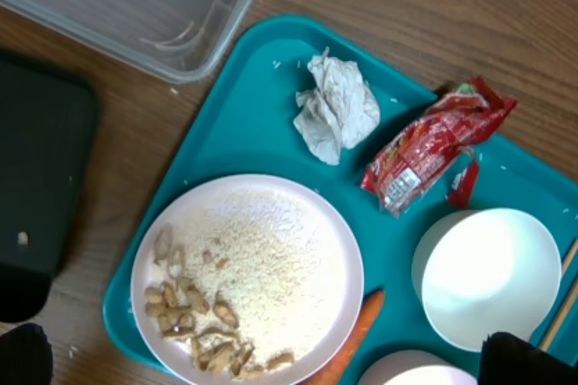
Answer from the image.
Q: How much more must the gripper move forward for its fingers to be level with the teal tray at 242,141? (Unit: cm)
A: 26.8 centimetres
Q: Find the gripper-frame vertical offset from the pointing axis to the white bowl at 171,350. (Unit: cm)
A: 20.6 centimetres down
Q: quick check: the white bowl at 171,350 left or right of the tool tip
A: left
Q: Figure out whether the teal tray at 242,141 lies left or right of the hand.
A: left
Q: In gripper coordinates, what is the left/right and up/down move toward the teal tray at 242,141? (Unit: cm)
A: 1.9 centimetres left and 5.1 centimetres down
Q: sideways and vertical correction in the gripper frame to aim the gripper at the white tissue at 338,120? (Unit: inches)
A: 2.0 inches right and 1.1 inches down
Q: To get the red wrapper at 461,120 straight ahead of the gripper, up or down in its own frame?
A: down
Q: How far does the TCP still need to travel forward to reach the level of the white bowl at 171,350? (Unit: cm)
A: 20.0 centimetres
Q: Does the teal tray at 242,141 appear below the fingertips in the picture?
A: no
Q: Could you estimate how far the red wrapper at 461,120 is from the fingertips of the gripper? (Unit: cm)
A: 31.2 centimetres
